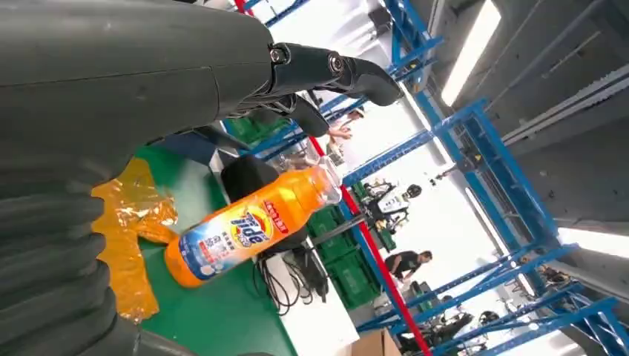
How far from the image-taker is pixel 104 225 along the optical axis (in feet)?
1.476

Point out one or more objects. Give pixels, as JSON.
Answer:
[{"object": "standing bottle", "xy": [248, 227]}]
